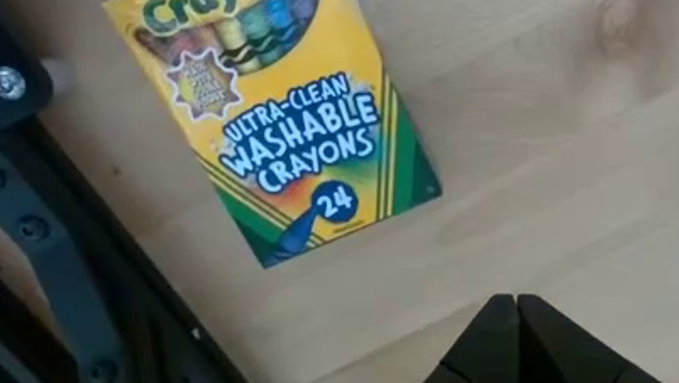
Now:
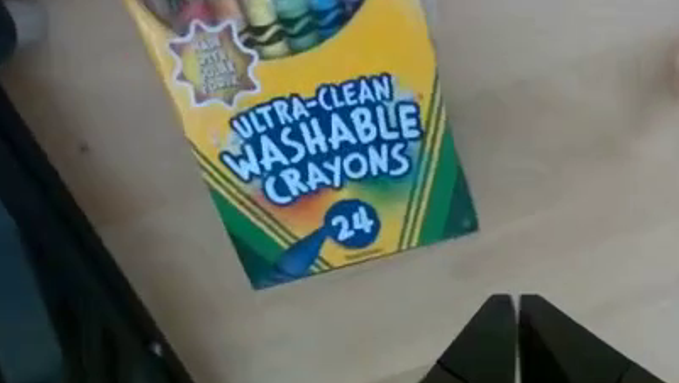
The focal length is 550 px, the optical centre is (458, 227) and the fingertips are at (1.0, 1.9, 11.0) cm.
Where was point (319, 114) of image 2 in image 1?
[292, 113]
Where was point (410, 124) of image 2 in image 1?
[368, 111]
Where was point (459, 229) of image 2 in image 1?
[425, 195]
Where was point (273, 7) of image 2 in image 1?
[242, 32]
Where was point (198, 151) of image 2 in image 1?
[202, 157]
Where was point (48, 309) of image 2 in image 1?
[106, 307]
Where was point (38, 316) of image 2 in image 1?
[99, 313]
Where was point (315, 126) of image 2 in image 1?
[291, 123]
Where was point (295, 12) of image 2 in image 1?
[260, 33]
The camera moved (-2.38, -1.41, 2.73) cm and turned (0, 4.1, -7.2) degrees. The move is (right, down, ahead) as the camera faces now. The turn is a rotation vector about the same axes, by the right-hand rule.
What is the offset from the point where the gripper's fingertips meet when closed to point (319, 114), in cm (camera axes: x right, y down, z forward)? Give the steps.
Same point in image 1: (292, 113)
Lens distortion: small
Corrected for the turn = (292, 113) rotated by (0, -4.1, 7.2) degrees = (264, 87)
Shift in x = 264 - 319 = -55 px
Pixels from centre = 264 - 458 = -194 px
Depth = (focal length · move right - pixels from centre · move ahead) / shift = (550 · (-2.38) - (-194) · 2.73) / (-55) = (-1309 - (-529.62)) / (-55) = -779.38 / (-55) = 14.2 cm
Right of the camera = (x - centre x) · depth / focal length = (319 - 458) · 14.2 / 550 = -3.6 cm
Down from the camera = (y - centre y) · depth / focal length = (114 - 227) · 14.2 / 550 = -2.9 cm
Offset = (right, down, depth) - fingertips = (-3.6, -2.9, 14.2) - (1.0, 1.9, 11.0) = (-4.6, -4.8, 3.2) cm
Would the fingertips close on that exact spot? no
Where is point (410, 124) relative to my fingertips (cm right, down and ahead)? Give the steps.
Same point in image 1: (368, 111)
Lens distortion: small
Corrected for the turn = (368, 111) rotated by (0, -4.1, 7.2) degrees = (343, 96)
Shift in x = 343 - 410 = -67 px
Pixels from centre = 343 - 458 = -115 px
Depth = (focal length · move right - pixels from centre · move ahead) / shift = (550 · (-2.38) - (-115) · 2.73) / (-67) = (-1309 - (-313.95)) / (-67) = -995.05 / (-67) = 14.9 cm
Right of the camera = (x - centre x) · depth / focal length = (410 - 458) · 14.9 / 550 = -1.3 cm
Down from the camera = (y - centre y) · depth / focal length = (124 - 227) · 14.9 / 550 = -2.8 cm
Offset = (right, down, depth) - fingertips = (-1.3, -2.8, 14.9) - (1.0, 1.9, 11.0) = (-2.3, -4.7, 3.9) cm
Would the fingertips close on that exact spot? no
